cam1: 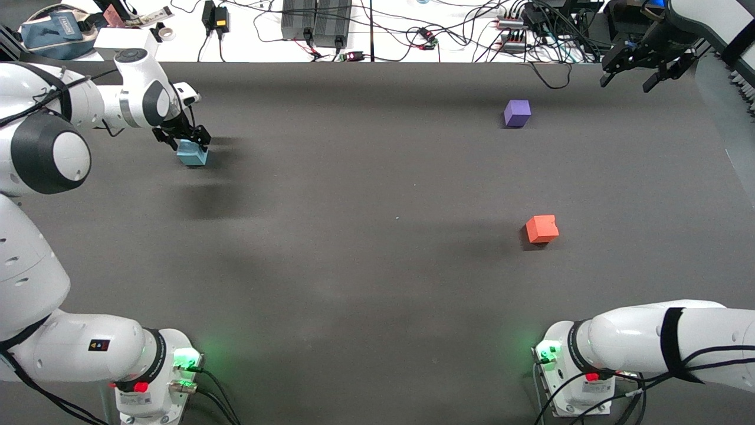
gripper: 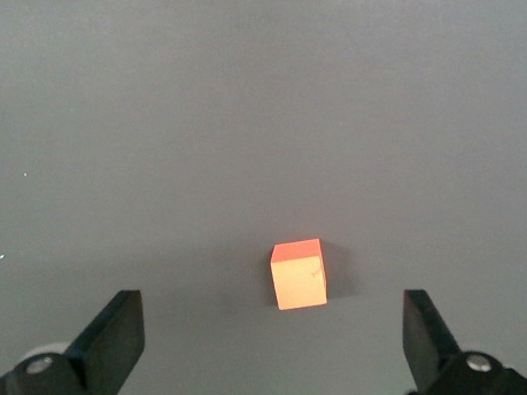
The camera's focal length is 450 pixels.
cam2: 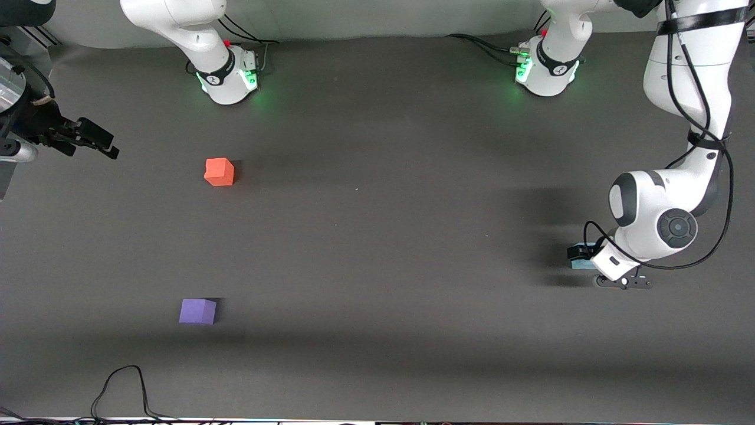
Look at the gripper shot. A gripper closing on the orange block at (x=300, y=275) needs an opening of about 0.064 meters.
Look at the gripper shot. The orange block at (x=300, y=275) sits 0.546 meters from the camera.
